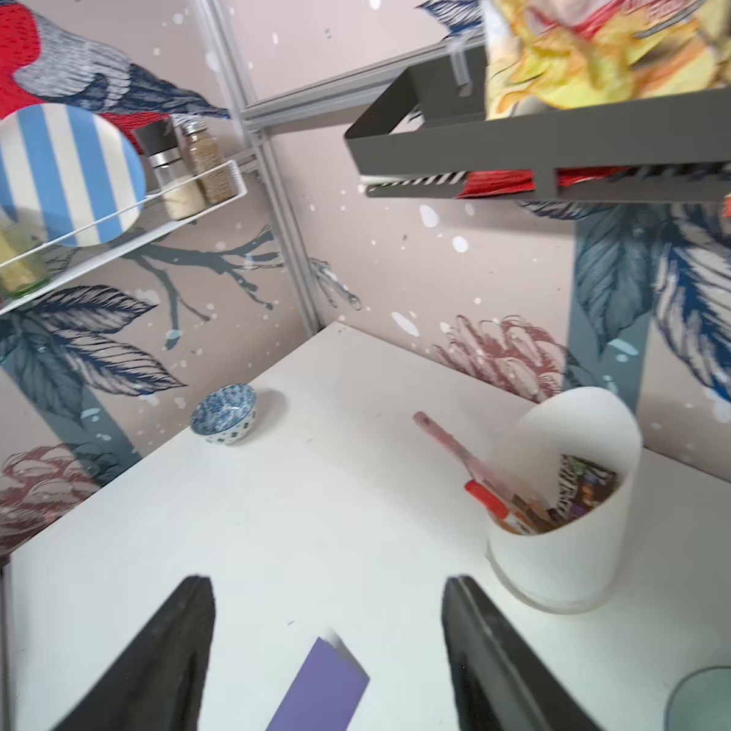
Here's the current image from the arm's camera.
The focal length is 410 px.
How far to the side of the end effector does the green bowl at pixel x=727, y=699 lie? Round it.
28 cm to the right.

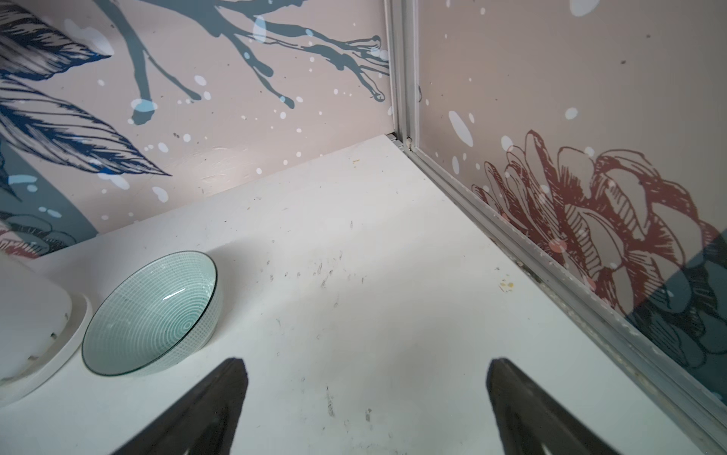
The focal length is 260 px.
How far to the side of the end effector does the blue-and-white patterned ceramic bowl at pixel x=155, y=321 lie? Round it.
22 cm to the left.

